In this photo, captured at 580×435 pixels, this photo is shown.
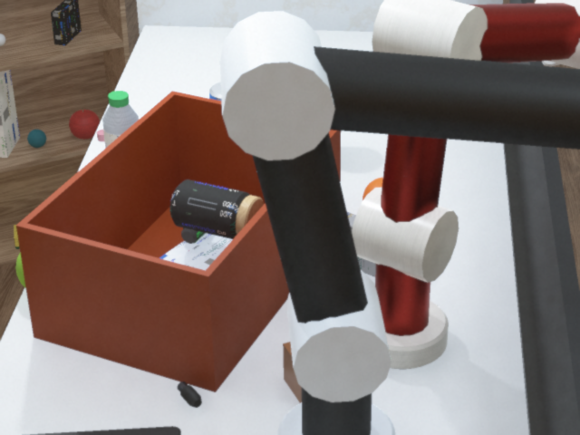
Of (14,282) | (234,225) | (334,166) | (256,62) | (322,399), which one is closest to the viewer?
(256,62)

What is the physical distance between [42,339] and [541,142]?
725mm

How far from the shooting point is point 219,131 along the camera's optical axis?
180.3 centimetres

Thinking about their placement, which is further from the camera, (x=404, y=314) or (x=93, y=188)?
(x=93, y=188)

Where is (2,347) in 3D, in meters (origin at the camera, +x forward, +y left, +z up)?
(1.602, 0.361, -0.163)

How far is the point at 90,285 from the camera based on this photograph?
59.99 inches

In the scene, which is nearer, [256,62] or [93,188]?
[256,62]

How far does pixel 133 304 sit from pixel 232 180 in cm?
37.9

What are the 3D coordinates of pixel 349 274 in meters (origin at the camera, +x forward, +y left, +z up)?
(1.267, -0.059, -0.056)

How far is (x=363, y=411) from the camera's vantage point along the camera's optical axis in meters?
1.36

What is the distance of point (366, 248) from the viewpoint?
1.50 metres

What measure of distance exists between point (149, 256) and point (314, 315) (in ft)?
0.88

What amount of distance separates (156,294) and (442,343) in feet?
1.17

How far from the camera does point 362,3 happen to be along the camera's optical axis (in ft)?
7.69

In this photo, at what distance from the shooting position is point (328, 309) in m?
1.27

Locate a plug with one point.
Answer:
(189, 394)

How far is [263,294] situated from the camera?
159.6 centimetres

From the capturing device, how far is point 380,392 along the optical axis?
1520 mm
